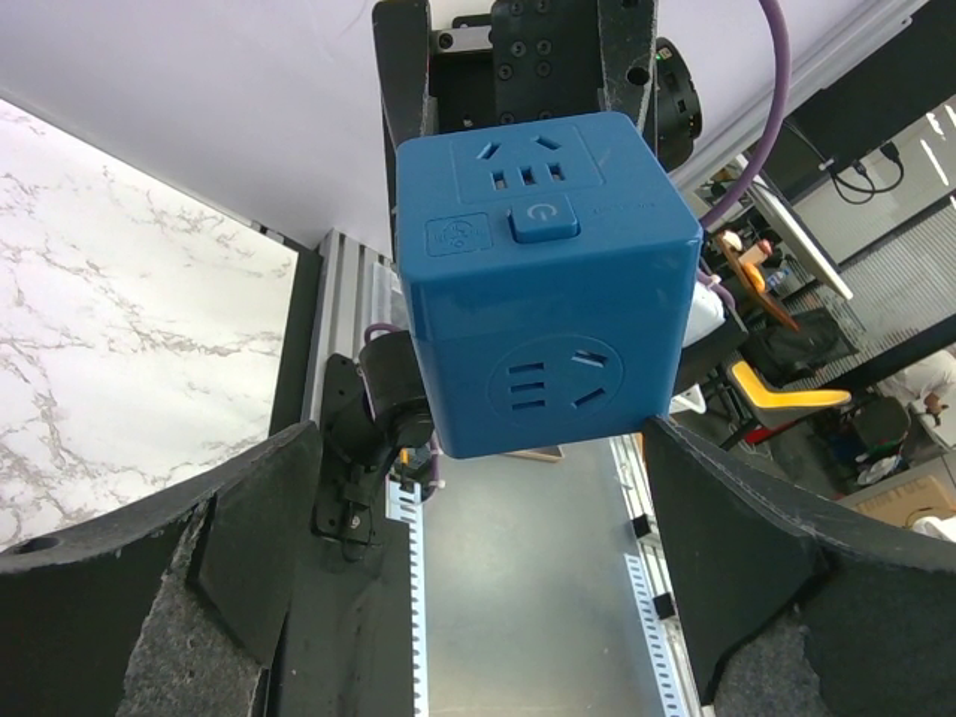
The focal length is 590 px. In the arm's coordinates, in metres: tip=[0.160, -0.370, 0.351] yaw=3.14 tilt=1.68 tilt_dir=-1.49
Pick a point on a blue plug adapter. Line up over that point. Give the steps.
Blue plug adapter: pixel (548, 239)
Spot straight below the gripper: (480, 433)
Offset right in the image ≈ -0.025 m, after correcting for the viewing angle (in raw pixels, the point is right of the landing spot)
Offset up in the image ≈ -0.002 m
Image right, in the arm's axes = (cos(yaw), sin(yaw)) = (cos(3.14), sin(3.14)) = (-1.000, 0.002)
Image up, in the arm's axes = (-sin(yaw), cos(yaw)) = (-0.002, -1.000)
Move = offset right × image right + offset up × image up = -0.025 × (-1.000, 0.002) + (-0.002) × (-0.002, -1.000) = (0.025, 0.002) m
New position = tip + move = (0.160, -0.370) + (0.025, 0.002) = (0.185, -0.368) m
Length of the move = √(0.025² + 0.002²) = 0.025 m
Lined up before moving (within 0.02 m)? 0.025 ≥ 0.02, so no
